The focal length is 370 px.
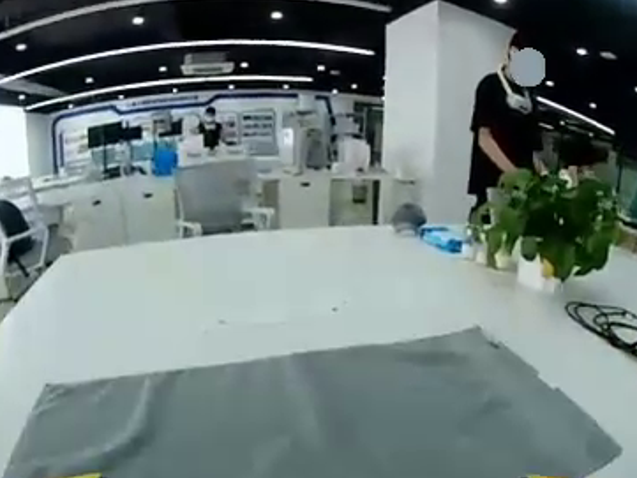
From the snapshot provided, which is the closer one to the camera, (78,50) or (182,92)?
(78,50)

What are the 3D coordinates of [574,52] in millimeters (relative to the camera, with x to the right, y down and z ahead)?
(2984, -2468, 3330)

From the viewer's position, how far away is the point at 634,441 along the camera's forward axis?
0.301 meters

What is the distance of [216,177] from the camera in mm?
2553

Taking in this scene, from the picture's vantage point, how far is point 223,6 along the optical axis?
3.846 metres

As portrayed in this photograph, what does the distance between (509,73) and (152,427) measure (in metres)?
1.982

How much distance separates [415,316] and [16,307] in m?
0.861

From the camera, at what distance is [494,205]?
2.839 ft

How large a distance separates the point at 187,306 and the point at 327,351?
295mm

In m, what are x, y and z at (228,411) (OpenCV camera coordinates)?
(-0.106, 0.195, 0.388)

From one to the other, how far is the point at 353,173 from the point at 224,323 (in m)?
2.611

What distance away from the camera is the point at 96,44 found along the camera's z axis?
13.523ft

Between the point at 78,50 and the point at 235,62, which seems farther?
the point at 235,62

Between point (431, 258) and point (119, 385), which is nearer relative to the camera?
point (119, 385)

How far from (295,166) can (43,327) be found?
3.104 meters

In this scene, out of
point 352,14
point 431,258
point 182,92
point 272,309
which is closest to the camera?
point 272,309

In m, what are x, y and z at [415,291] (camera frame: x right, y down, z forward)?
(0.200, 0.106, 0.751)

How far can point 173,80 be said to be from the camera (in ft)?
19.594

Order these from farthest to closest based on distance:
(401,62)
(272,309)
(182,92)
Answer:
1. (182,92)
2. (401,62)
3. (272,309)

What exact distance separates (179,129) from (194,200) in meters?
3.925

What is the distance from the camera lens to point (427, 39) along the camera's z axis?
323.9 centimetres

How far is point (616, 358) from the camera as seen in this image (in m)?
0.495

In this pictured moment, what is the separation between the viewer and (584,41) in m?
2.987
